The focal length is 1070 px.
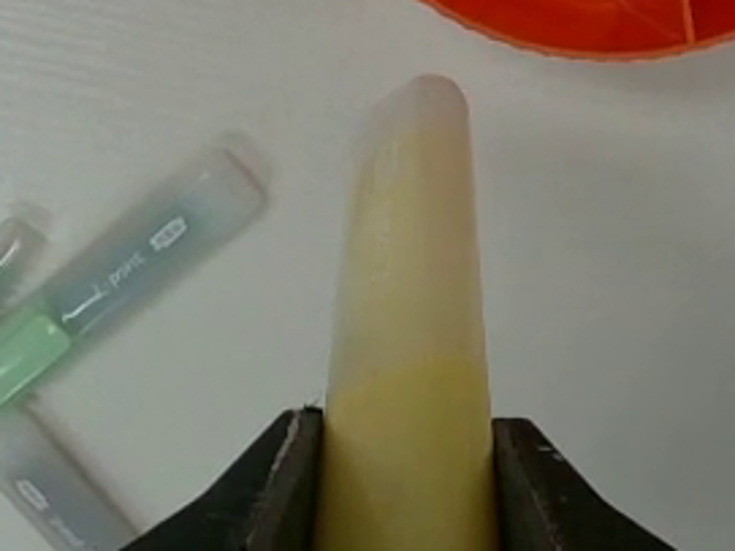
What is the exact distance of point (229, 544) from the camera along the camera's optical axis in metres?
0.094

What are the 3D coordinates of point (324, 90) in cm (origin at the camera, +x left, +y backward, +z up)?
(1.3, -32.3, 5.5)

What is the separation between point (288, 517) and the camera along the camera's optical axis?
0.106 m

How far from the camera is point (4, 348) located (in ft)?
1.109

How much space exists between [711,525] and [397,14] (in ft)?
0.710

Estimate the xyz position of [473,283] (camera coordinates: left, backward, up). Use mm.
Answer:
(-15, -155, -1)

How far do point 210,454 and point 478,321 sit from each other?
0.238 m

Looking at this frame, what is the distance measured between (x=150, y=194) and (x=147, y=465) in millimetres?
98

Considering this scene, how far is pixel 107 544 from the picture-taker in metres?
0.373

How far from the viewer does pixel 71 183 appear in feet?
1.092

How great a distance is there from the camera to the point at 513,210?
1.108ft

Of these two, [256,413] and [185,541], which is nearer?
[185,541]

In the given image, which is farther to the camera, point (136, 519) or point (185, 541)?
point (136, 519)

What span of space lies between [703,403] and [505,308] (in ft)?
0.262

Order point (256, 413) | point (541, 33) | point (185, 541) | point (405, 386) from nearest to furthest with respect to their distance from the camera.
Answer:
point (185, 541) → point (405, 386) → point (541, 33) → point (256, 413)

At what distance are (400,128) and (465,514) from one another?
0.080m

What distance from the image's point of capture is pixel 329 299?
1.145 ft

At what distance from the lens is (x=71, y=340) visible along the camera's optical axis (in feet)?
1.110

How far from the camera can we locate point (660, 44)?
228 millimetres

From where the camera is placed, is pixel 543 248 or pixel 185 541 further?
pixel 543 248

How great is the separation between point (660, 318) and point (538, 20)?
14.2cm

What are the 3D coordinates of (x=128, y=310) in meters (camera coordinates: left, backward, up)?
(0.077, -0.350, -0.011)

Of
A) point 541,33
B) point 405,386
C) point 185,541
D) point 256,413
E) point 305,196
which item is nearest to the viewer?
point 185,541
